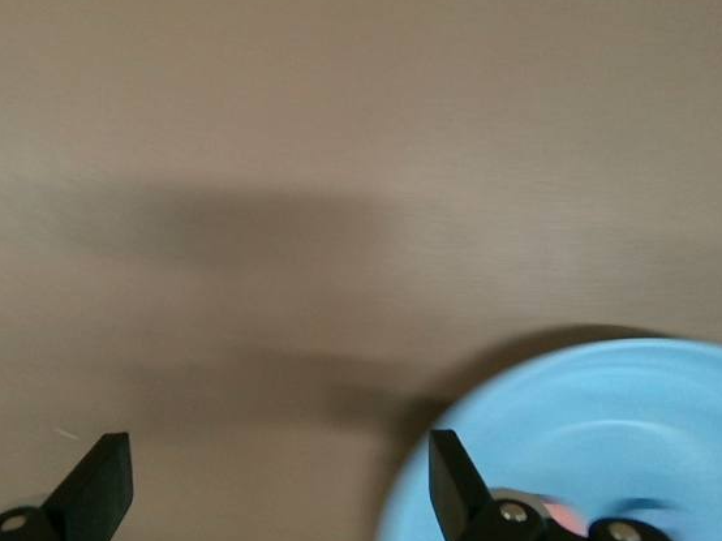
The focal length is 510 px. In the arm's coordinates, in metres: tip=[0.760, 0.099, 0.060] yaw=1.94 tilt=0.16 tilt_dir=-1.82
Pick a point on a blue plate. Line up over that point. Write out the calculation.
Blue plate: at (606, 426)
Going straight down, the gripper lands at: (305, 386)
Gap right in the picture ≈ 0.124 m
Gap up in the picture ≈ -0.012 m
Picture right, in the arm's axes = (cos(yaw), sin(yaw)) = (cos(1.94), sin(1.94)) = (-0.361, 0.933)
Picture up, in the arm's axes = (-sin(yaw), cos(yaw)) = (-0.933, -0.361)
Move = gap right * picture right + gap up * picture up = 0.124 * (-0.361, 0.933) + (-0.012) * (-0.933, -0.361) = (-0.034, 0.120) m
New position = tip + move = (0.760, 0.099) + (-0.034, 0.120) = (0.726, 0.219) m
Length of the move = sqrt((-0.034)^2 + 0.120^2) = 0.125 m
Lined up to begin with (within 0.02 m)? 0.125 >= 0.02, so no
